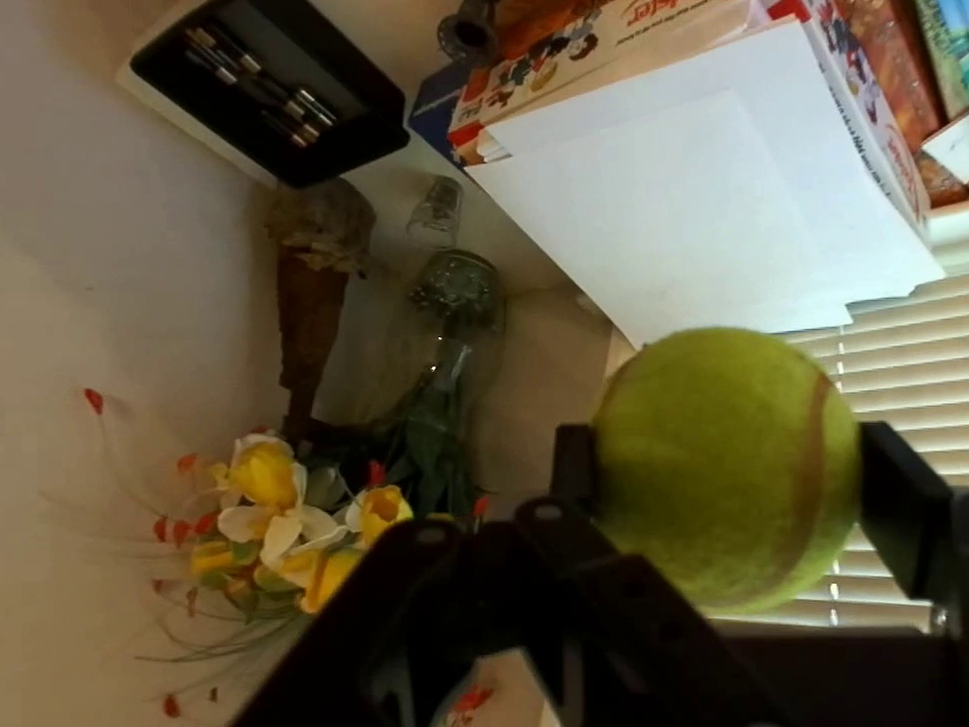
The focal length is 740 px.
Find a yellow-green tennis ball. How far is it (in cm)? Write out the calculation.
Location: (728, 435)
Opposite edges: (720, 328), (734, 610)
Apparent size = sqrt((734 - 720)^2 + (610 - 328)^2) = 282 px
True size ≈ 5.7 cm
Depth = focal length * true size / apparent size = 740 * 5.7 / 282 = 15.0 cm
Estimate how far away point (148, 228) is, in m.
0.718
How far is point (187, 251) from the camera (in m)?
0.743
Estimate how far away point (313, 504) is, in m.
0.679
